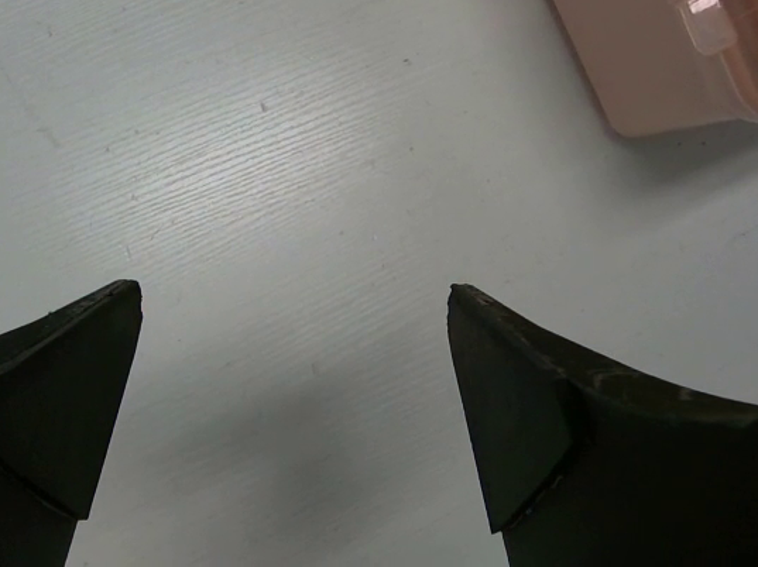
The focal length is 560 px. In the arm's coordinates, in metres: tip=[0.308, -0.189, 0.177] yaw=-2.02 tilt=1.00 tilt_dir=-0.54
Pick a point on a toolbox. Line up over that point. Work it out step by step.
Toolbox: at (661, 31)
Spot straight below the gripper: (264, 296)
Error right in the image ≈ 0.184 m
Error up in the image ≈ 0.125 m
Image right, in the arm's axes = (cos(yaw), sin(yaw)) = (cos(-2.02), sin(-2.02)) = (-0.434, -0.901)
Image up, in the arm's axes = (-sin(yaw), cos(yaw)) = (0.901, -0.434)
Move = error right * image right + error up * image up = 0.184 * (-0.434, -0.901) + 0.125 * (0.901, -0.434) = (0.033, -0.220) m
New position = tip + move = (0.308, -0.189) + (0.033, -0.220) = (0.341, -0.409) m
Length of the move = sqrt(0.033^2 + (-0.220)^2) = 0.222 m
Lined up to begin with (within 0.02 m)? 0.222 >= 0.02, so no
